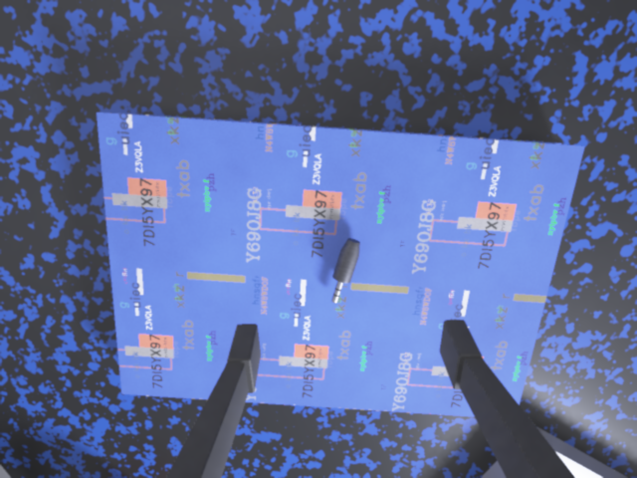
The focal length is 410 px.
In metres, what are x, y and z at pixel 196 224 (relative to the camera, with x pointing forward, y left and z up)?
(0.213, 0.064, 0.008)

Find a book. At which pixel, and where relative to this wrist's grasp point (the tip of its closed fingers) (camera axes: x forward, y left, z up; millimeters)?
(284, 234), offset (53, 30, 41)

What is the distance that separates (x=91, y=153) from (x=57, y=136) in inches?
0.76

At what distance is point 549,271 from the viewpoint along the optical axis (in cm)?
21.8

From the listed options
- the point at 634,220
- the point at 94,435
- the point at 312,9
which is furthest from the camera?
the point at 94,435

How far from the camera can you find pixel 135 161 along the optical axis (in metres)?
0.204

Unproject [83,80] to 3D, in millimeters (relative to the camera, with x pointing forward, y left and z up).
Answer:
(213, 123, 83)

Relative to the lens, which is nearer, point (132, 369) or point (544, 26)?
point (544, 26)

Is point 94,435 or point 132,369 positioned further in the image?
point 94,435

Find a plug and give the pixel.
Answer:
[345, 266]

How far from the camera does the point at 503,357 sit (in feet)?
0.766

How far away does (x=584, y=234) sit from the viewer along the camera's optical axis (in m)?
0.233

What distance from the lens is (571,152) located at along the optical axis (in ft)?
0.655

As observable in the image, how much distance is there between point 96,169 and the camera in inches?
8.91

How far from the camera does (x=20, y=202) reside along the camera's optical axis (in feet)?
0.762

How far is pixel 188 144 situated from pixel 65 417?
0.213 m

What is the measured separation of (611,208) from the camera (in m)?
0.229

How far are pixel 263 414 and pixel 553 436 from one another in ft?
0.644
